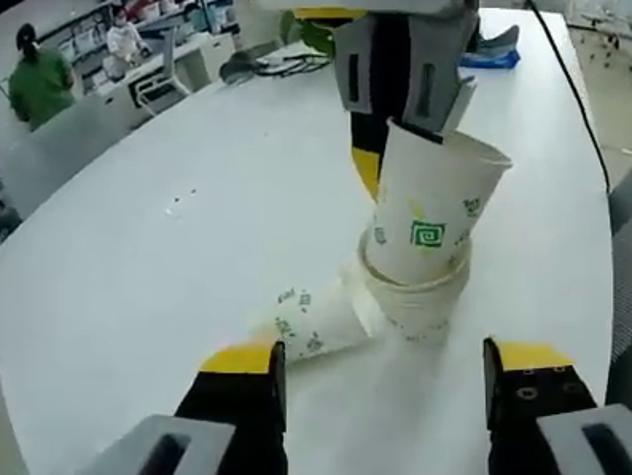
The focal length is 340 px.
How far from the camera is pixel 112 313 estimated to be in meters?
0.38

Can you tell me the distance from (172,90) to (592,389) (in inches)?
103.86

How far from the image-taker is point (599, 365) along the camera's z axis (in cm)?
18.8

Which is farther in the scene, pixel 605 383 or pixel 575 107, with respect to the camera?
pixel 575 107

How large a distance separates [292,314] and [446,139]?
0.17m

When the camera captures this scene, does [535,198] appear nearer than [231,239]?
Yes

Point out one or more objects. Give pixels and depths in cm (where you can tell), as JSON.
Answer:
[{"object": "round white table", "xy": [164, 235], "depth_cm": 47.3}, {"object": "upright cup", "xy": [411, 302], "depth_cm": 20.2}, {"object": "black cable", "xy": [572, 83]}]

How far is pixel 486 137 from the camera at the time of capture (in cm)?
45.6

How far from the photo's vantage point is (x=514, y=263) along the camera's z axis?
11.40 inches

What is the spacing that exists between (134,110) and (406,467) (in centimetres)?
283.8

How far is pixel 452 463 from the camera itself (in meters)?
0.19

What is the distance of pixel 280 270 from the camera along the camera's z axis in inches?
14.55

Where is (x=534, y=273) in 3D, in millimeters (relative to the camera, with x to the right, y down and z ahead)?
(206, 42, 274)

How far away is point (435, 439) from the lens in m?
0.20

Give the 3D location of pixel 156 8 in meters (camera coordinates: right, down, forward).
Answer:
(-2.722, -3.348, 3.963)

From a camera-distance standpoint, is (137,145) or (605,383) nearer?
(605,383)

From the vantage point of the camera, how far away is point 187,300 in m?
0.37

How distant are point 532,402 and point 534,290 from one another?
24.8 cm
